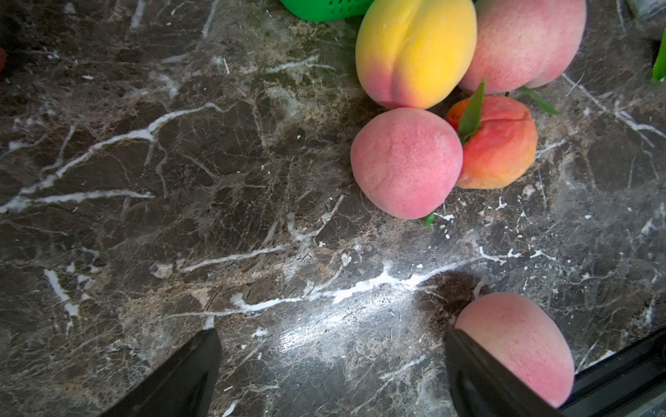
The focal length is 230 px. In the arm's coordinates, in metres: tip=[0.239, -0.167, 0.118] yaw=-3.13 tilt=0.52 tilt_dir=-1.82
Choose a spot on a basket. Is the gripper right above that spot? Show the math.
Basket: at (320, 13)
Spot straight below the gripper: (312, 273)
Error right in the image ≈ 0.004 m
Error up in the image ≈ 0.201 m
Image right, in the arm's axes = (cos(yaw), sin(yaw)) = (cos(-3.13), sin(-3.13)) = (-1.000, -0.012)
Image up, in the arm's axes = (-sin(yaw), cos(yaw)) = (0.012, -1.000)
Move = error right · image right + error up · image up = 0.004 · (-1.000, -0.012) + 0.201 · (0.012, -1.000) = (-0.002, -0.201) m
New position = tip + move = (0.239, -0.167) + (-0.002, -0.201) = (0.237, -0.368) m
Length of the move = √((-0.002)² + (-0.201)²) = 0.201 m
Lined up (within 0.02 m)? 0.201 ≥ 0.02, so no
